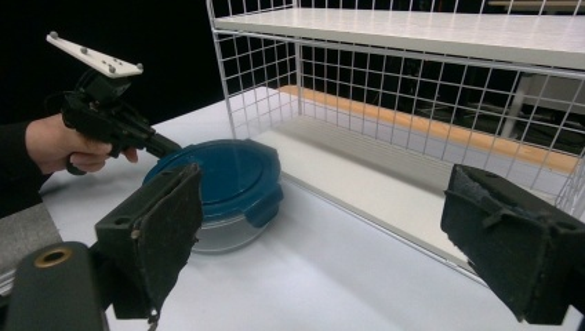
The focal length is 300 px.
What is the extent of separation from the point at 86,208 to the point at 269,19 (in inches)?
13.23

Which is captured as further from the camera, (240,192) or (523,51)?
(240,192)

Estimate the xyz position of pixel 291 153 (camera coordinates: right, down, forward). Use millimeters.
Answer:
(0, -17, 449)

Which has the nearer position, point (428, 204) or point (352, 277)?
point (352, 277)

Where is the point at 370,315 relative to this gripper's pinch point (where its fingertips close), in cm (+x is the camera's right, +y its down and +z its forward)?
(5.7, 11.9, 13.8)

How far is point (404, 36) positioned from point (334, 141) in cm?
25.3

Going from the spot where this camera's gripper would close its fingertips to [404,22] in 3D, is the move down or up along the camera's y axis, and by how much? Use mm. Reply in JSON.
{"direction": "up", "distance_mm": 145}

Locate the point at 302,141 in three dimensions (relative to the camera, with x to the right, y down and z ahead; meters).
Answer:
(0.017, -0.038, 0.479)

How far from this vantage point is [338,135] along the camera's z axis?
486mm

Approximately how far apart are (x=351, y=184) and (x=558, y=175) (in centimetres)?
26.4

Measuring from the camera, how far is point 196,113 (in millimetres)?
643

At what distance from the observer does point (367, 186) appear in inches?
14.66

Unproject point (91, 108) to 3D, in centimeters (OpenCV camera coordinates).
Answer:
(-22.9, -6.5, 34.0)

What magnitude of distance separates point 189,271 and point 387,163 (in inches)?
11.04

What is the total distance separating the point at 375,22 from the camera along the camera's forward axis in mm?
297

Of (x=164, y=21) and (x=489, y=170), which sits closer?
(x=489, y=170)

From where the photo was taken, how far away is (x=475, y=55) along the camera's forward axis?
199mm

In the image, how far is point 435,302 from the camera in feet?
0.837

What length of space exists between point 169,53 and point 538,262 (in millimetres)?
1288

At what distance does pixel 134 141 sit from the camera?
1.179ft

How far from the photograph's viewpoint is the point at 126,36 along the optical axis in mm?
1027

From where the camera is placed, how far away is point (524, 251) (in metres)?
0.065

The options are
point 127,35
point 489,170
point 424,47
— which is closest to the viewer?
point 424,47

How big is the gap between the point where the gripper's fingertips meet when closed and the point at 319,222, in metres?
0.242

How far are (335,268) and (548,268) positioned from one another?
0.244 metres

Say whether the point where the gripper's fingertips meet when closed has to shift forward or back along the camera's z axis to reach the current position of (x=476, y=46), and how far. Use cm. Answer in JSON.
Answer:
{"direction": "forward", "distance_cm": 8.4}

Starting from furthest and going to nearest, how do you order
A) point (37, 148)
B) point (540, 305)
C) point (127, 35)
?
point (127, 35) → point (37, 148) → point (540, 305)
